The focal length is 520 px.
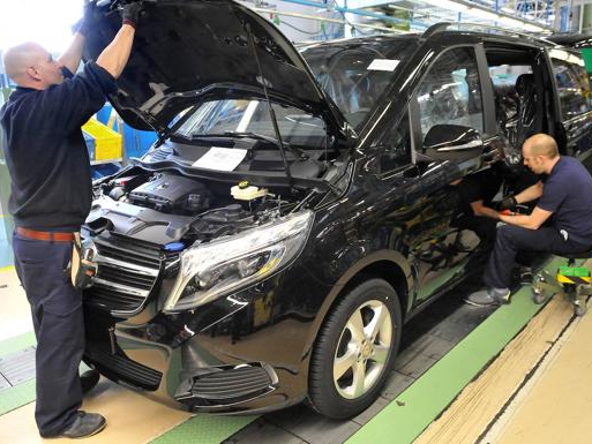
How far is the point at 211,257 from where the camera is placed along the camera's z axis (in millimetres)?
1864

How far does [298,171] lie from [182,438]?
1269 mm

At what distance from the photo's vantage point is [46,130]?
1950 mm

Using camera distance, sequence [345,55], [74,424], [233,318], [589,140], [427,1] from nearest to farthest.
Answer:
1. [233,318]
2. [74,424]
3. [345,55]
4. [589,140]
5. [427,1]

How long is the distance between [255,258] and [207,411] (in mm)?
587

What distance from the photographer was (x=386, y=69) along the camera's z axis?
2.61m

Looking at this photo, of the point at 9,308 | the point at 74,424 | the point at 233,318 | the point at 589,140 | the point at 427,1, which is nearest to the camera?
the point at 233,318

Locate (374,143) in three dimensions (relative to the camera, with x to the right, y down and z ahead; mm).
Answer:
(352, -352, 2338)

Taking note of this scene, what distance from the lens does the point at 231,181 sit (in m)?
2.41

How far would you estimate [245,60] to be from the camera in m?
2.16

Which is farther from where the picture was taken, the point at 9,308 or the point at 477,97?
the point at 9,308

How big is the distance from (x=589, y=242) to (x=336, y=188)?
2.08m

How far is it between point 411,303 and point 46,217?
1.70 metres

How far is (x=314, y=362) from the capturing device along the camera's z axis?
2.05 meters

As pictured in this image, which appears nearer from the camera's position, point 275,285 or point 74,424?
point 275,285

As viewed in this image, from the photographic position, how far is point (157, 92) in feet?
8.74

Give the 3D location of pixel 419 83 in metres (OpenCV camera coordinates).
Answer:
(0.61, -0.69, 2.58)

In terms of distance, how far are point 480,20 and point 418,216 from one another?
1050 centimetres

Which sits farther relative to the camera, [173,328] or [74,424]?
[74,424]

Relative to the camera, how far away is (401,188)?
2.37 meters

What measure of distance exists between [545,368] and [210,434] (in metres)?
1.73

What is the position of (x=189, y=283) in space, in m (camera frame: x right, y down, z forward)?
(-0.38, 0.22, 1.85)

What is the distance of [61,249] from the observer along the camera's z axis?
6.87ft
